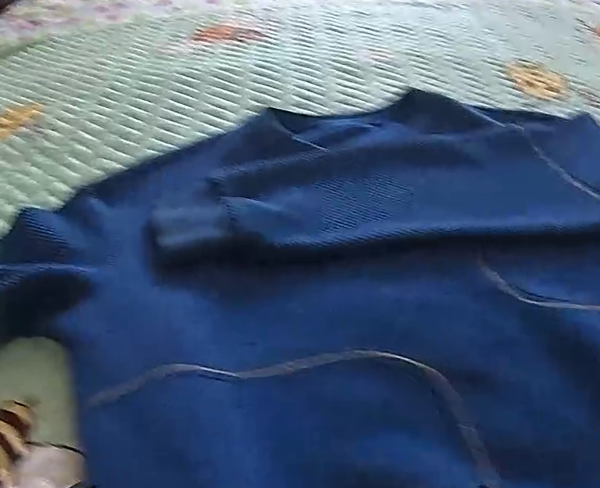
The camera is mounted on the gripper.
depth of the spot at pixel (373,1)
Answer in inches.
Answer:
35.3 inches
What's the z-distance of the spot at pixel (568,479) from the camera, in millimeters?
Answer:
229 millimeters
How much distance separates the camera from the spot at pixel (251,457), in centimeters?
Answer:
24.3 centimeters
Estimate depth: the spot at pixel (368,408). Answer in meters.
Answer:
0.267 meters
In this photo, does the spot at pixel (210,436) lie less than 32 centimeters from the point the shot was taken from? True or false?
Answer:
true
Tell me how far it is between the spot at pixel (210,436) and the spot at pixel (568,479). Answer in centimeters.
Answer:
16.4 centimeters
